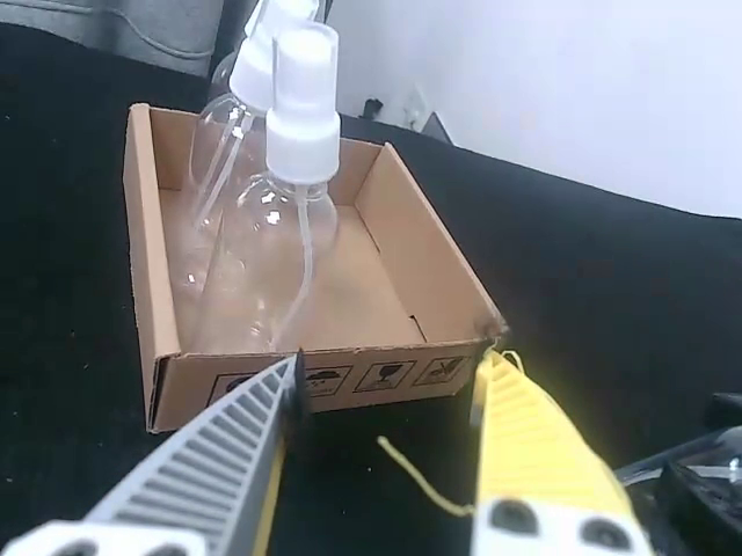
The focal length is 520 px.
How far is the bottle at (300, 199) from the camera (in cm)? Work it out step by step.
Real size ≈ 3.3 cm
Edge pixels: (246, 184), (335, 209)
Apparent size = √((335 − 246)² + (209 − 184)²) = 92 px
Depth = focal length × real size / apparent size = 520 × 3.3 / 92 = 18.7 cm
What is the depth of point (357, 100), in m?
1.88
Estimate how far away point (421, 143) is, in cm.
48.2
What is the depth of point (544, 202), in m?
0.49
